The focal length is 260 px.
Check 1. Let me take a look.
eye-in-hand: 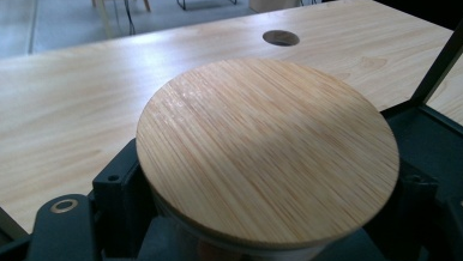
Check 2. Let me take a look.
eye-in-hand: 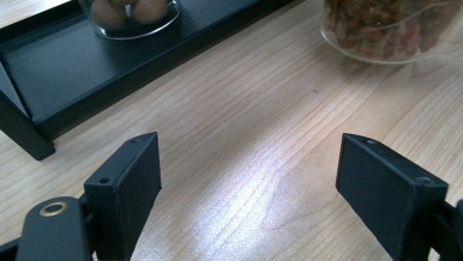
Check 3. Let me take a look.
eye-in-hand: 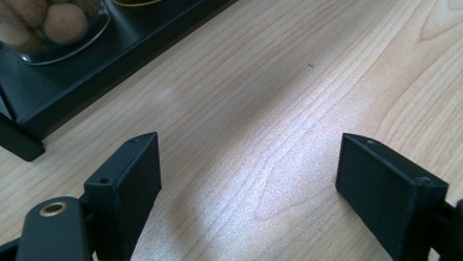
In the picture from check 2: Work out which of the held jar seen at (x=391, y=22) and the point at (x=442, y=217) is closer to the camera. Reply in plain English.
Of the held jar seen at (x=391, y=22) and the point at (x=442, y=217), the shallower in depth is the point at (x=442, y=217).
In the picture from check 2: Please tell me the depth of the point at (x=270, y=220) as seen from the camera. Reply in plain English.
Relative to the camera, the point at (x=270, y=220) sits at a depth of 154 millimeters.
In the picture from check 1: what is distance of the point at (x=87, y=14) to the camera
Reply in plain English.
From the lens, the point at (x=87, y=14) is about 1924 millimeters away.
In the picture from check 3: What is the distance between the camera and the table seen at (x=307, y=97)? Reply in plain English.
From the lens, the table seen at (x=307, y=97) is about 186 millimeters away.
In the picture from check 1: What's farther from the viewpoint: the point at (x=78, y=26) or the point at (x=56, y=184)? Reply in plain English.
For the point at (x=78, y=26) versus the point at (x=56, y=184), the deeper object is the point at (x=78, y=26).
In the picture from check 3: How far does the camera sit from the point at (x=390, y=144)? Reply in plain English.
The point at (x=390, y=144) appears at a camera distance of 159 millimeters.
